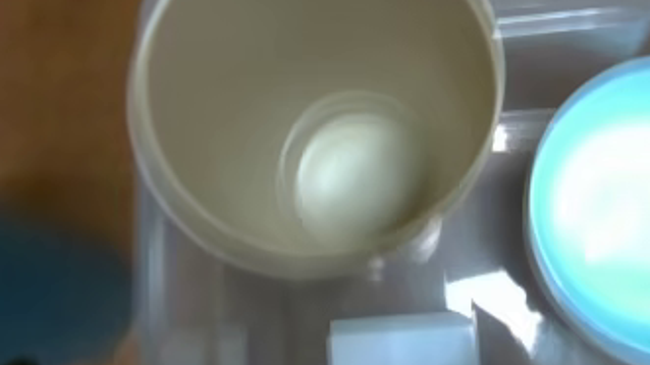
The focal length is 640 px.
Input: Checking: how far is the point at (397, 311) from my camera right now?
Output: Around 12.3 in.
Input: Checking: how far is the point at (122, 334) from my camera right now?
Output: Around 13.0 in.
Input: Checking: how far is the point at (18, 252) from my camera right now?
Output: Around 9.1 in.
